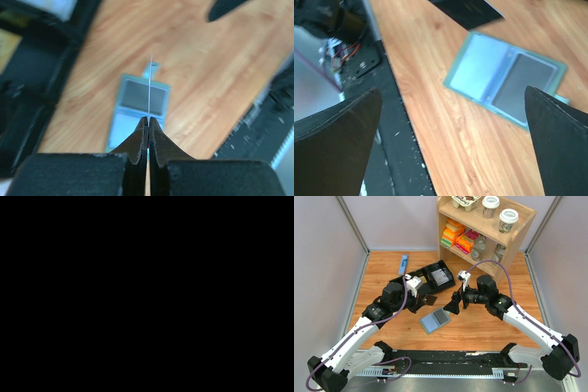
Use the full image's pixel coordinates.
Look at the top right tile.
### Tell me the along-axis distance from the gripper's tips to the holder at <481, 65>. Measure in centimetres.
15.8

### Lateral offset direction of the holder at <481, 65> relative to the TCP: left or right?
right

